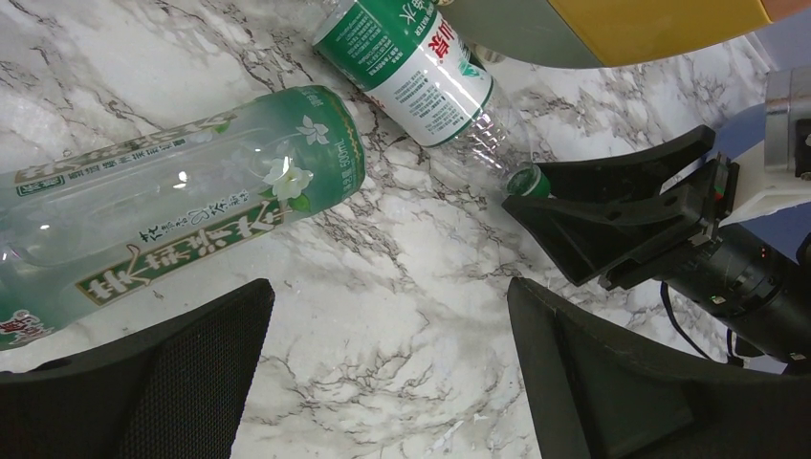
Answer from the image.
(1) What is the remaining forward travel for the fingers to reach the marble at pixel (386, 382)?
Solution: The marble at pixel (386, 382): 0.031 m.
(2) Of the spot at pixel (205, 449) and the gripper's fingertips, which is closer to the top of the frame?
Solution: The gripper's fingertips are nearer the top of the frame than the spot at pixel (205, 449).
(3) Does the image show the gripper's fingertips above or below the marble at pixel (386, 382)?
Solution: In the image, the gripper's fingertips are above the marble at pixel (386, 382).
